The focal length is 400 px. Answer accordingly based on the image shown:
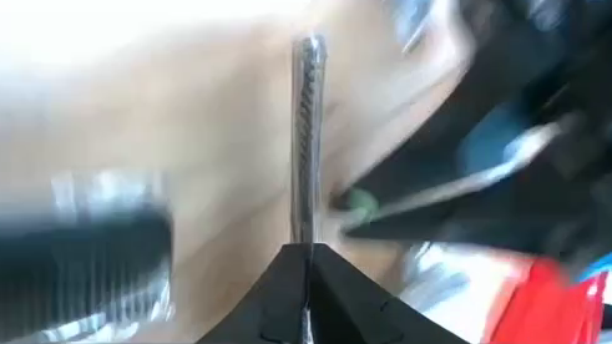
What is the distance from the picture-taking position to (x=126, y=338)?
0.316 feet

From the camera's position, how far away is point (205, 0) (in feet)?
0.345

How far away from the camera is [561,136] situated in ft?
0.419

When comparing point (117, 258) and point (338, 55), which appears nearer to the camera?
point (117, 258)

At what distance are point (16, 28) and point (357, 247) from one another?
0.140 m

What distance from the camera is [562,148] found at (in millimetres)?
125

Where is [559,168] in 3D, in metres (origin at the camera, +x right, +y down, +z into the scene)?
(0.073, -0.001, 0.122)

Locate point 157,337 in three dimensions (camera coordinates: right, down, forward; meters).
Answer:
(-0.040, 0.044, 0.103)

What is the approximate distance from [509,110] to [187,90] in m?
0.101

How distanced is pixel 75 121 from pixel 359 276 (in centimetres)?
6.8

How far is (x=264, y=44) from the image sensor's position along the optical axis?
12.3cm

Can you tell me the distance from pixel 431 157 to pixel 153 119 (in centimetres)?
9.2

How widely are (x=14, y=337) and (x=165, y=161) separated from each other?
0.164 ft

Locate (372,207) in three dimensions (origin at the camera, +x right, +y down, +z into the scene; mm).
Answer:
(24, 13, 151)

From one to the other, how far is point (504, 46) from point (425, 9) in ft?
0.236

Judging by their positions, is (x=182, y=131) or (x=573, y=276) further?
(x=573, y=276)

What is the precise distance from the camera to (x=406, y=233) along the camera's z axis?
144 millimetres

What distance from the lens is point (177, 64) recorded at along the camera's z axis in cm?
10.1

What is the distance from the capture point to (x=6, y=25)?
0.072 metres

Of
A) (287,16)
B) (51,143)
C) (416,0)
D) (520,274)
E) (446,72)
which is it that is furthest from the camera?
(520,274)

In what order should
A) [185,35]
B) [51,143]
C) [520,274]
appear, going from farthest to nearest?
[520,274] > [185,35] > [51,143]

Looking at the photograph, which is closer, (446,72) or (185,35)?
(185,35)

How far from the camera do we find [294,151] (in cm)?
13.8
